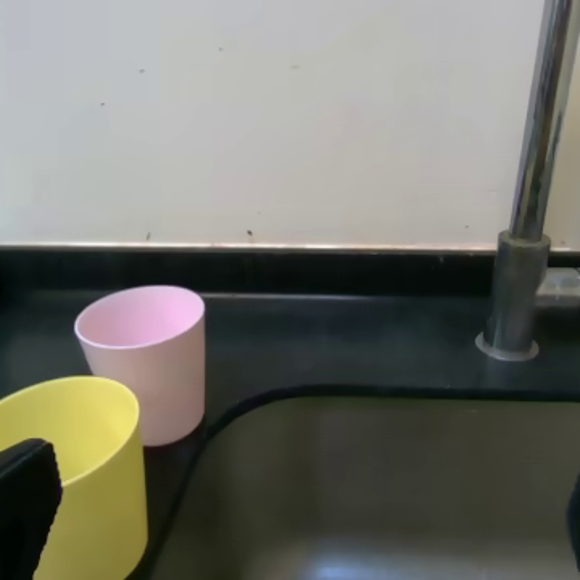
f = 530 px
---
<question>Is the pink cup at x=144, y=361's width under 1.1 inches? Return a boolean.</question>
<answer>false</answer>
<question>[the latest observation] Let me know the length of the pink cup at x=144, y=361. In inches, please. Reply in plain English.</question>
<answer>4.1 inches end to end.</answer>
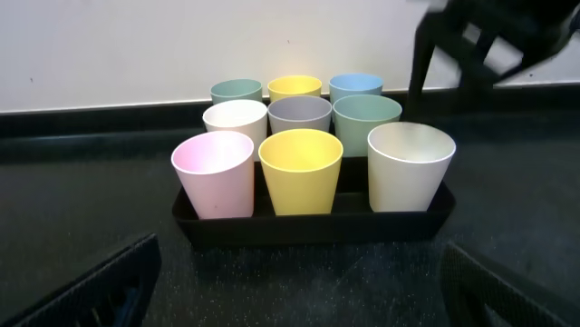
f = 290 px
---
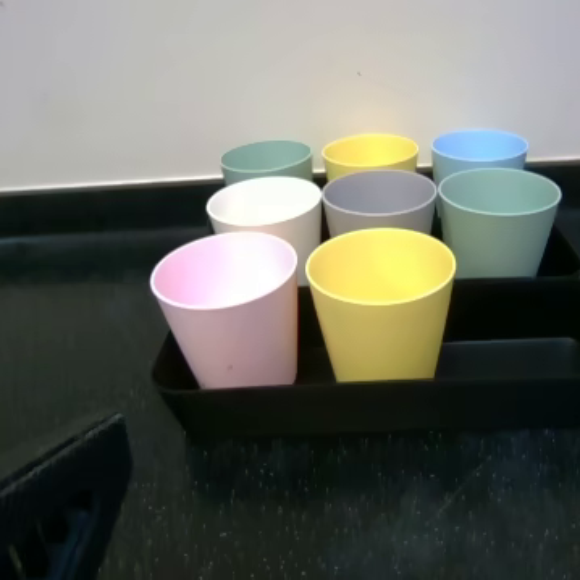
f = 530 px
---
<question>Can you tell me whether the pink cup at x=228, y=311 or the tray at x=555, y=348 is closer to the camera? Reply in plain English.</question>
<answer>The pink cup, by the look of it.</answer>
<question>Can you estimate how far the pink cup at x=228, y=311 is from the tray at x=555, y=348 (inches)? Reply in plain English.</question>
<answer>About 8.3 inches, straight-line.</answer>
